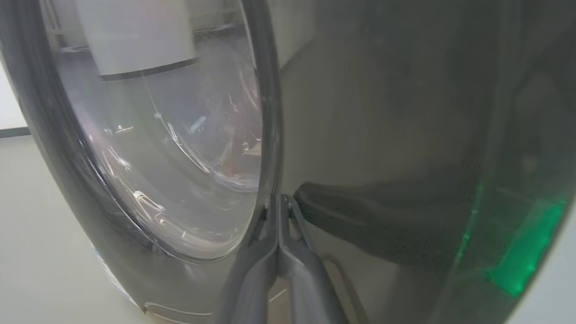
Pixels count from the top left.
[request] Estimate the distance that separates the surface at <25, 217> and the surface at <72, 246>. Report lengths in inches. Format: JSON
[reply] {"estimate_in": 9.6}
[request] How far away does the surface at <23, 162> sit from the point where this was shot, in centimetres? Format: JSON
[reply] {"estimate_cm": 105.3}
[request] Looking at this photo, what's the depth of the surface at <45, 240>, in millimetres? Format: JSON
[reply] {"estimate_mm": 690}
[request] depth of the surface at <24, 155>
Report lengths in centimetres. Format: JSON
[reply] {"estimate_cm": 110.6}
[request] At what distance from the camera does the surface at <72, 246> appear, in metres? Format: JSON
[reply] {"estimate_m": 0.677}
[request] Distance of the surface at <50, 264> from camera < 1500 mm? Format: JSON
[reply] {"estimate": true}
